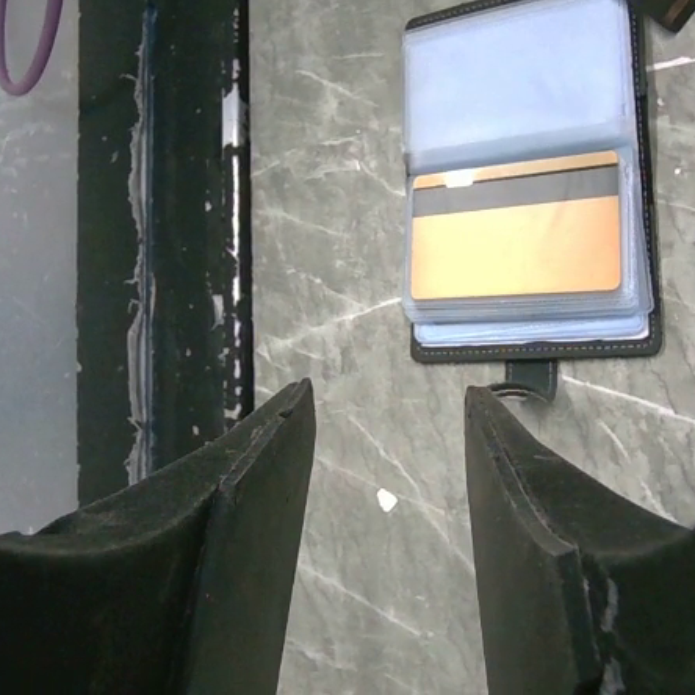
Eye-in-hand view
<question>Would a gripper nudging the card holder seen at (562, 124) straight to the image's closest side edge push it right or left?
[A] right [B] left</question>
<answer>[A]</answer>
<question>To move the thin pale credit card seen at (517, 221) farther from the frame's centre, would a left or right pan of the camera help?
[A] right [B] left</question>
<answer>[B]</answer>
